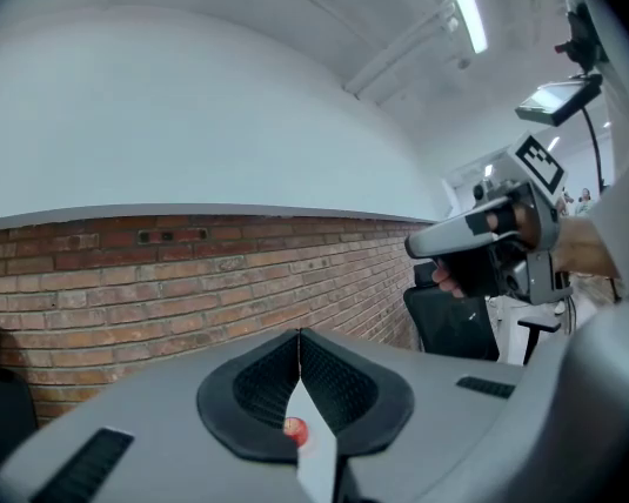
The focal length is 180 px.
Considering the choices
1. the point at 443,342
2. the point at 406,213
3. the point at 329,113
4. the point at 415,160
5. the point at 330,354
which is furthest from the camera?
the point at 415,160

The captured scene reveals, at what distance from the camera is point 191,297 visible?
46.3 cm

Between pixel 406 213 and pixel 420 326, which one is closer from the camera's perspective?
pixel 420 326

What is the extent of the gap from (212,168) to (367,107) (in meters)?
2.006

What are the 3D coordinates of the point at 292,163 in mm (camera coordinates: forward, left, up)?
(665, 86, 355)

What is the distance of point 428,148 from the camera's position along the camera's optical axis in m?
2.577

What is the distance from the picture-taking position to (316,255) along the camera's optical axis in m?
0.833

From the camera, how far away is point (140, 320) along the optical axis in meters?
0.350

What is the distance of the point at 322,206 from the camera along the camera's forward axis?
0.727 meters

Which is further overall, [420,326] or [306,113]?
[420,326]

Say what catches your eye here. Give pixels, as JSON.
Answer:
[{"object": "apple", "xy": [294, 428]}]

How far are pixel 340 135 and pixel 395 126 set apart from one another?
6.712 ft

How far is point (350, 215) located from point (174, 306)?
34.90 inches

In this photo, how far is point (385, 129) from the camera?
69.54 inches

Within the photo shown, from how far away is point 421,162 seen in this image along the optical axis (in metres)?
2.692

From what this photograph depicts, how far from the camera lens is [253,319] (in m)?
0.579

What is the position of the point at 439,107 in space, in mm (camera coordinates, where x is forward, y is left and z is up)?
(2167, -2159, 2397)

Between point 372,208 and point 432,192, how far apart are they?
234.0 cm
